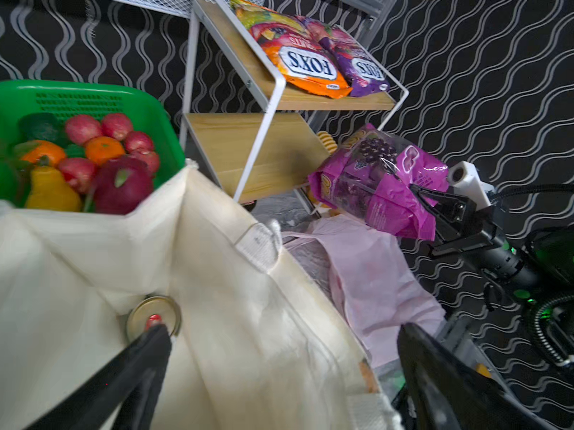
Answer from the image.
<question>Is the gap between the camera and the green basket @ [156, 111] smaller than 30 centimetres? Return a boolean.</question>
<answer>false</answer>
<question>Is the gap between the camera and point [11, 87] smaller than 19 centimetres? Return a boolean.</question>
<answer>false</answer>
<question>Is the gap between the camera and point [424, 223] smaller than 10 centimetres? Return a boolean.</question>
<answer>false</answer>
<question>Is the gap between the camera and point [339, 254] smaller than 100 centimetres? Return a boolean.</question>
<answer>true</answer>
